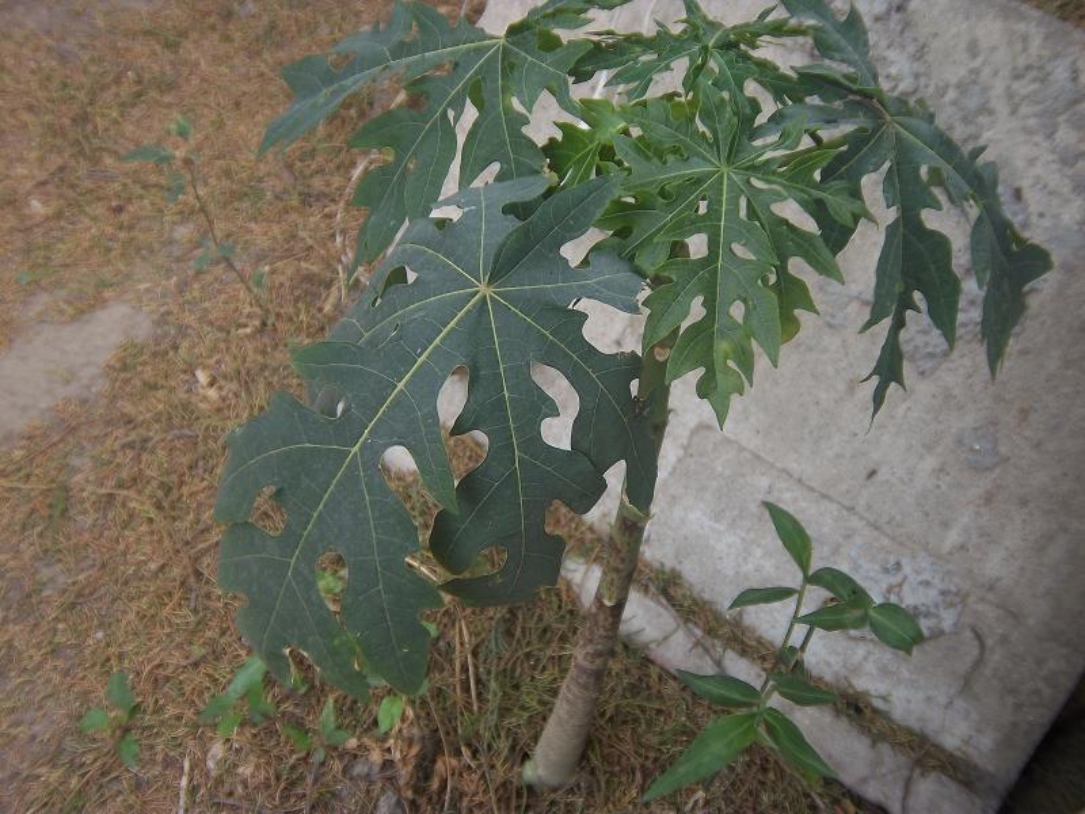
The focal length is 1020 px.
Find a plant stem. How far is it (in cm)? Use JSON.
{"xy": [601, 611], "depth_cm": 88.9}
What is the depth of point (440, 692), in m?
1.105
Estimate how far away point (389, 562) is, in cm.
62.4
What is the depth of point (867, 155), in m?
0.710
